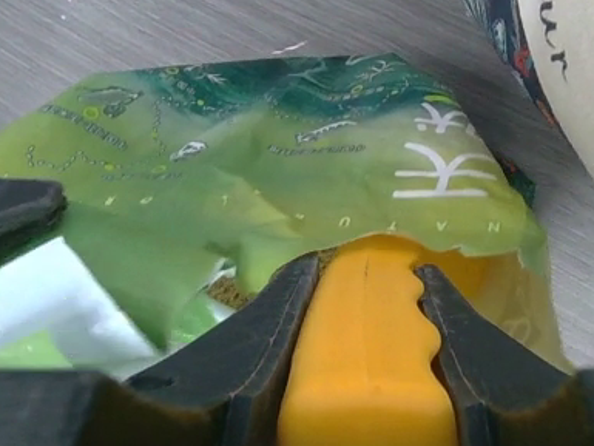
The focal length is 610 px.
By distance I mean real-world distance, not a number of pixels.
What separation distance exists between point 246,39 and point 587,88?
296mm

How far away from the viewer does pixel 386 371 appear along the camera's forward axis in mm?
80

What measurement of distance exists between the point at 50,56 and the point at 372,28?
0.849ft

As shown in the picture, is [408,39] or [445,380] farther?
[408,39]

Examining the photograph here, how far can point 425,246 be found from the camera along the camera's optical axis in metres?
0.17

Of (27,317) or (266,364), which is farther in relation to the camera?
(27,317)

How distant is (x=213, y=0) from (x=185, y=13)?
2.3cm

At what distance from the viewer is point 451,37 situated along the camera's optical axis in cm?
32.6

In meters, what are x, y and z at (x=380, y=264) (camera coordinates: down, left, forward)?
(0.010, -0.019, 0.139)

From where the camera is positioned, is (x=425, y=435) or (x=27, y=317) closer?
(x=425, y=435)

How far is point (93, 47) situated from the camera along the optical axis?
1.478 feet

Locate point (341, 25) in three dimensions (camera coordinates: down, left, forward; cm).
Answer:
(-11.8, -2.7, 35.7)

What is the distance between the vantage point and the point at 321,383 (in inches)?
3.05

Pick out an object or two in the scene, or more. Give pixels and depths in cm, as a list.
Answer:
- yellow plastic handle [363,403]: 7.3 cm

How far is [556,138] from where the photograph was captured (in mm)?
306

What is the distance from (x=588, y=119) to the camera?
0.13m

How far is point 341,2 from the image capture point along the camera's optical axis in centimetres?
35.5

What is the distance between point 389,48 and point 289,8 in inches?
2.83
